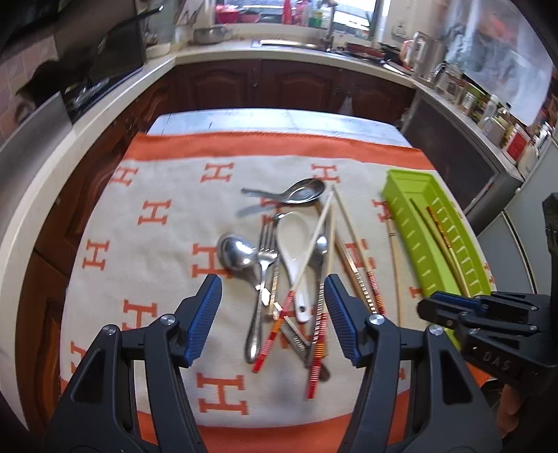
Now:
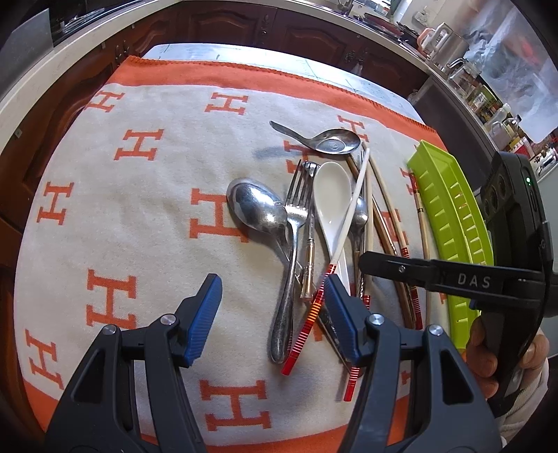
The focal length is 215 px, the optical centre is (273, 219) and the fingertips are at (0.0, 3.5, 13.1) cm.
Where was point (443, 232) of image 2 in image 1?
[416, 250]
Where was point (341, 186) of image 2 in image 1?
[303, 229]
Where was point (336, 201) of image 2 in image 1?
[299, 242]
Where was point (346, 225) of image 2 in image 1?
[305, 260]
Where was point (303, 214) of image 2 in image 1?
[272, 255]
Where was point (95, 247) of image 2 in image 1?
[128, 285]
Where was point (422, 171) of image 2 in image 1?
[392, 198]
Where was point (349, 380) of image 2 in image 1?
[310, 381]
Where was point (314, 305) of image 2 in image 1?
[277, 320]
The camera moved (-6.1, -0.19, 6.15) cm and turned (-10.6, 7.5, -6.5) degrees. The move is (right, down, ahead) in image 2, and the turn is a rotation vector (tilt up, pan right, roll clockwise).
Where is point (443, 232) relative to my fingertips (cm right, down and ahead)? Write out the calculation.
Same point in image 1: (416, 250)
Lens distortion: too large to triangulate
Depth by eye: about 21.2 cm
Right of the camera: about 21.8 cm
Down from the camera: about 1.7 cm
Offset = (right, down, depth) - fingertips = (21.8, 1.7, 21.2) - (0.0, 3.5, 13.1) = (21.8, -1.8, 8.1) cm
Is that point where the fingertips would close? no
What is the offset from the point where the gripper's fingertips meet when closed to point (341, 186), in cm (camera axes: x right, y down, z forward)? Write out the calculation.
Same point in image 1: (303, 229)
Lens distortion: small
With the camera's turn undone = (303, 229) rotated by (10.6, -7.5, 6.5) degrees = (276, 191)
Disparity in x = 276 - 341 = -65 px
Pixels from centre = 276 - 273 = 3 px
Depth = (focal length * move right - pixels from centre * move ahead) / disparity = (215 * (-6.1) - 3 * 6.15) / (-65) = (-1311.5 - 18.45) / (-65) = -1329.95 / (-65) = 20.5 cm
Right of the camera: about 6.8 cm
Down from the camera: about -3.3 cm
Offset = (right, down, depth) - fingertips = (6.8, -3.3, 20.5) - (0.0, 3.5, 13.1) = (6.8, -6.8, 7.4) cm
Is that point where the fingertips would close? no
